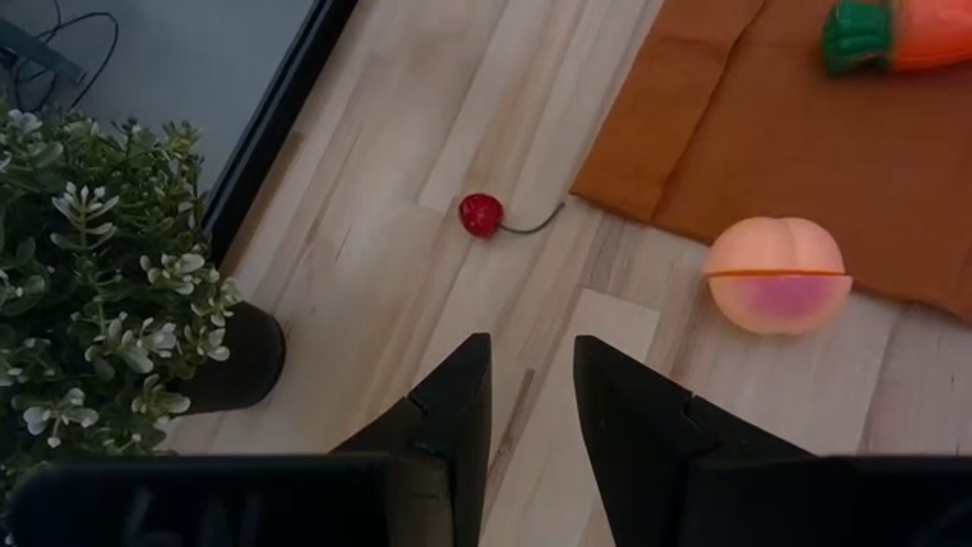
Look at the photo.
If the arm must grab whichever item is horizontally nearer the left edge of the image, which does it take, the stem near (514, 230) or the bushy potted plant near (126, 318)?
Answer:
The bushy potted plant
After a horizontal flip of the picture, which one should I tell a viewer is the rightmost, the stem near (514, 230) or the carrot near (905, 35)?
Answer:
The stem
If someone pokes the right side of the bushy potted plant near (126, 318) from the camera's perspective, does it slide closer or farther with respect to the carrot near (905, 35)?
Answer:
Farther
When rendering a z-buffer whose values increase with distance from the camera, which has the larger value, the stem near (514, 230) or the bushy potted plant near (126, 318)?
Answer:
The stem
